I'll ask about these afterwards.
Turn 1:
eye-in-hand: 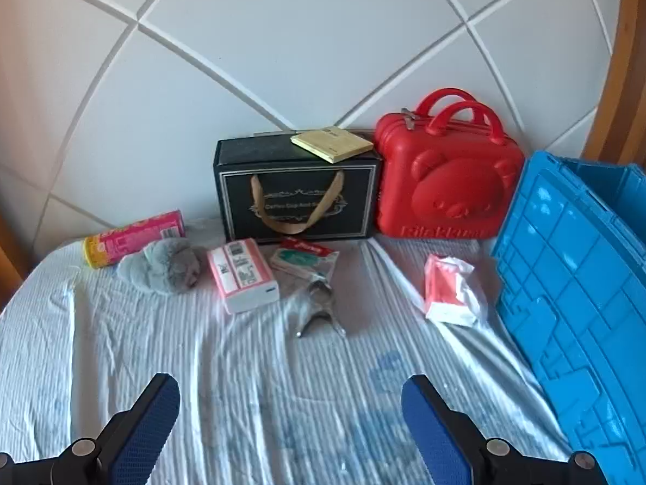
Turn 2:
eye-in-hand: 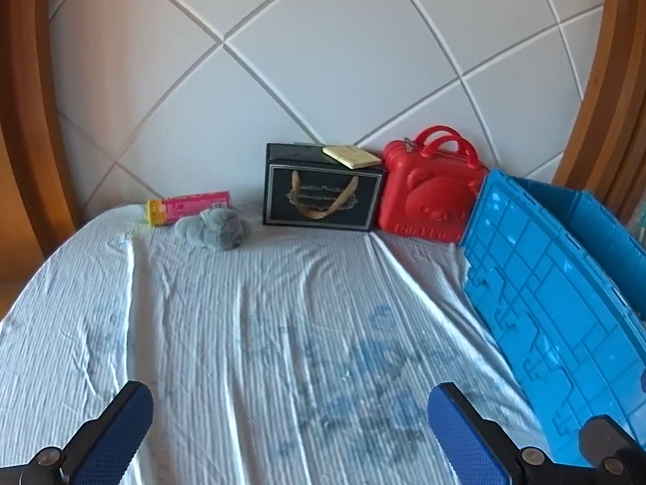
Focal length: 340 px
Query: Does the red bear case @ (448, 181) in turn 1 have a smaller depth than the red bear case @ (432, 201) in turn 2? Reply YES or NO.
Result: YES
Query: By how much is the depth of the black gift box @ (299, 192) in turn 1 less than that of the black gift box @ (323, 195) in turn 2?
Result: 8.5 inches
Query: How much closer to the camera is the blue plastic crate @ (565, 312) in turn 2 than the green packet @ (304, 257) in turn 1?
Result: 7.9 inches
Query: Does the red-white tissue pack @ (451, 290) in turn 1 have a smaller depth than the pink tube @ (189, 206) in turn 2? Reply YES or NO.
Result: YES
